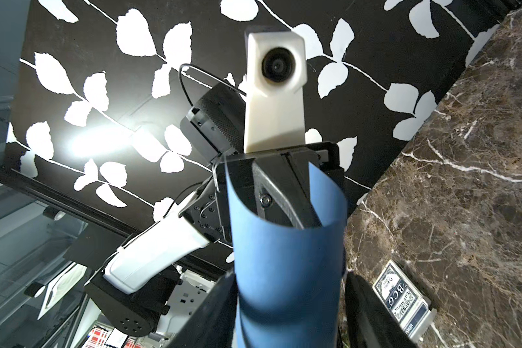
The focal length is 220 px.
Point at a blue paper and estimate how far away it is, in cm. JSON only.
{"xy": [302, 283], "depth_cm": 7.3}
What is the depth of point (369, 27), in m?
0.524
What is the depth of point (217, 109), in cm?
21.5
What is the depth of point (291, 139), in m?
0.161
